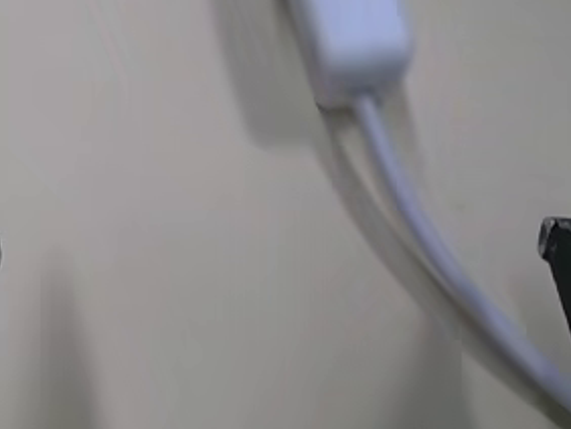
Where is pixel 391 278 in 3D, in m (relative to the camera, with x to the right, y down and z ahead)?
(0.018, 0.011, 0.143)

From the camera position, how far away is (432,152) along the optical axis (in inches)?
5.91

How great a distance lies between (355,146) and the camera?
14.8 centimetres

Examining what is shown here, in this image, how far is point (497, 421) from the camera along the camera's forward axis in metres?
0.140

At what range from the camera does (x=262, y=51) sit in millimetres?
150

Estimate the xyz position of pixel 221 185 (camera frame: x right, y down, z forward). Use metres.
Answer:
(-0.012, -0.005, 0.144)

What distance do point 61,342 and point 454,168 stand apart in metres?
0.077

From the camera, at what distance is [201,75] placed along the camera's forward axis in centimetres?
14.8

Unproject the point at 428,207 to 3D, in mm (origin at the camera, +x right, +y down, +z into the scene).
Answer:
(25, -1, 148)

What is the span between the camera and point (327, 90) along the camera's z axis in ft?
0.450

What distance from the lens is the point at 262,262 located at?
14.2 cm

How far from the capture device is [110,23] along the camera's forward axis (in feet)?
0.484

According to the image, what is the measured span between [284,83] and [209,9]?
0.068 feet

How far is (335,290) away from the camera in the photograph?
5.60 inches
